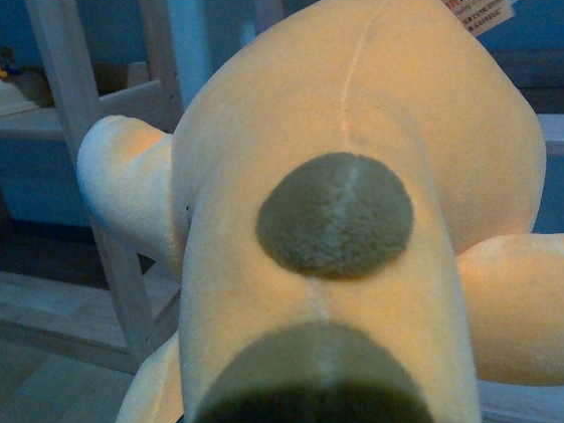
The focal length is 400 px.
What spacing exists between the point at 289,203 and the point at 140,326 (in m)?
0.726

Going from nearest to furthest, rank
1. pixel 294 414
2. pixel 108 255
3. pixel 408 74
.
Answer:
pixel 294 414 < pixel 408 74 < pixel 108 255

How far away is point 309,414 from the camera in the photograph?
0.047 meters

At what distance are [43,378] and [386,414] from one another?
89.4 centimetres

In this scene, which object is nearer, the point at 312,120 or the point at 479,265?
the point at 312,120

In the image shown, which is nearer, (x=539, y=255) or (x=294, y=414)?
(x=294, y=414)

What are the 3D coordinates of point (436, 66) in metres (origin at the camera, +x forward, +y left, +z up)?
(0.099, -0.038, 0.036)

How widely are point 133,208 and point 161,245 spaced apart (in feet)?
0.047

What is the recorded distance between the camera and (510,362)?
9.6cm

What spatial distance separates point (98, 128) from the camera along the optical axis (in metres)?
0.139

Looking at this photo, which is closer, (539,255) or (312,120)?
(312,120)

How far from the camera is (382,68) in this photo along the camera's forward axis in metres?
0.092

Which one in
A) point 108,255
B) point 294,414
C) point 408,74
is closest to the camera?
point 294,414

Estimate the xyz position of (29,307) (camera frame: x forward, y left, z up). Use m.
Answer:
(0.854, 0.553, -0.212)

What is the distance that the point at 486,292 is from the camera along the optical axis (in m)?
0.097

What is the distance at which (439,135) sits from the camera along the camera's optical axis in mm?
92

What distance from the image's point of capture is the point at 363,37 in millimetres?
98

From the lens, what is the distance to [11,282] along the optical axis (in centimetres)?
93.6

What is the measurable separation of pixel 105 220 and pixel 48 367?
2.699 ft

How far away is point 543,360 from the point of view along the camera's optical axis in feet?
0.303

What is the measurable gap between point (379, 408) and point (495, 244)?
0.068 m

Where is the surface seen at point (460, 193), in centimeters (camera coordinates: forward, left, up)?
(9.8, -4.3, 0.4)

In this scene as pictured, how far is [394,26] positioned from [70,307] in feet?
3.018
